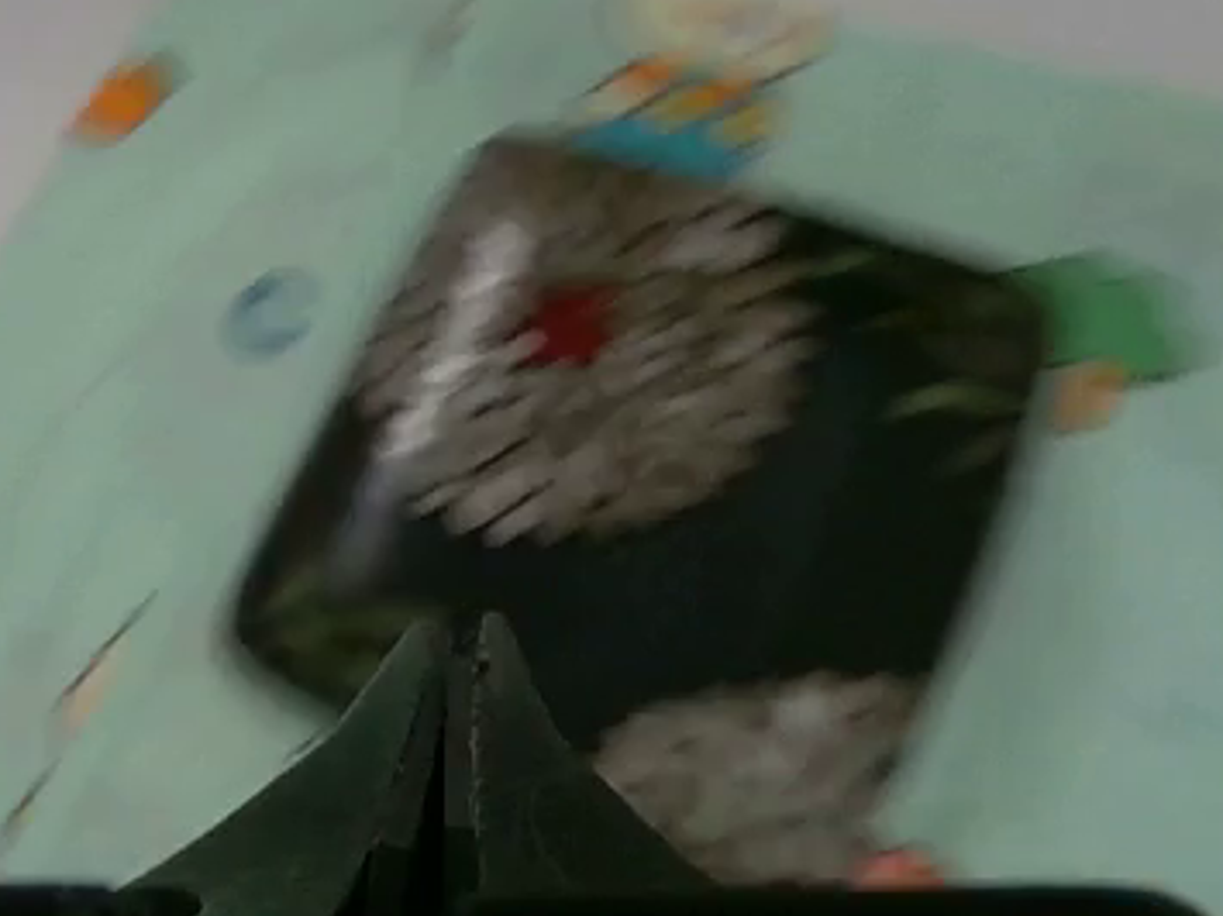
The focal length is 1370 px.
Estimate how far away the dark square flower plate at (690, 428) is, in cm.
40.1
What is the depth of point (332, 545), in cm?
40.1
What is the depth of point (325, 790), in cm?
9.6
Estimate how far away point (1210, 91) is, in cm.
40.0
